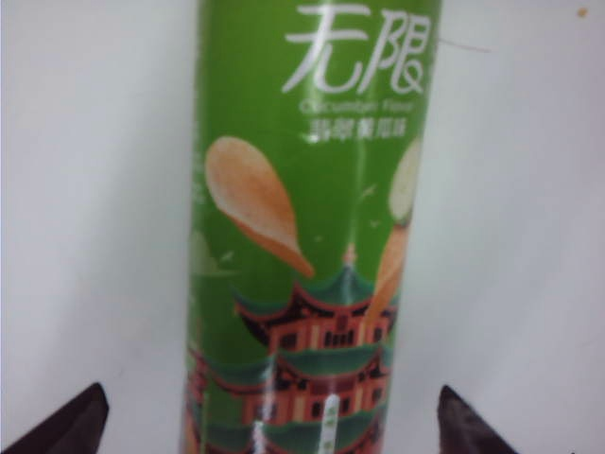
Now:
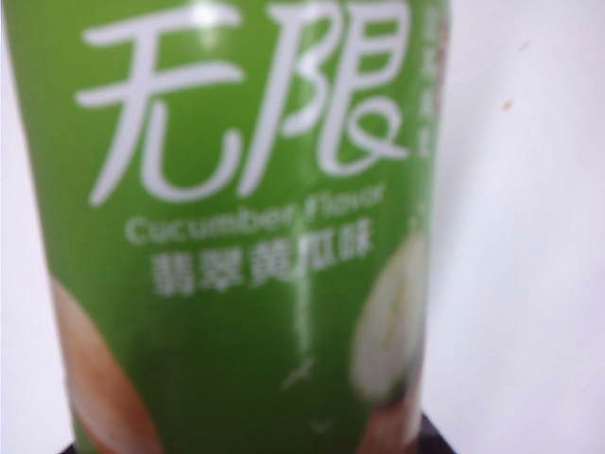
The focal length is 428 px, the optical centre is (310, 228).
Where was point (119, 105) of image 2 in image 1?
moved
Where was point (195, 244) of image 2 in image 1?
moved
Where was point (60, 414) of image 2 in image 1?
out of view
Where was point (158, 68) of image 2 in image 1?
moved
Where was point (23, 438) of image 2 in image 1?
out of view
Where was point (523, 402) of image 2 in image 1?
[542, 347]
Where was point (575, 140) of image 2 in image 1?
out of view
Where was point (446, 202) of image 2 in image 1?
[517, 106]
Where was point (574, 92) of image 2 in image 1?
out of view
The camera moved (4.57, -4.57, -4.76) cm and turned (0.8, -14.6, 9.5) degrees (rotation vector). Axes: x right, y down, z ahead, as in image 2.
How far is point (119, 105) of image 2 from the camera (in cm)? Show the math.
Same point in image 1: it moved, so can't triangulate
Estimated depth ≈ 5.2 cm
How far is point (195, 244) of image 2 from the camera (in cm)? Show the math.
Same point in image 1: it moved, so can't triangulate
Estimated depth ≈ 5.4 cm
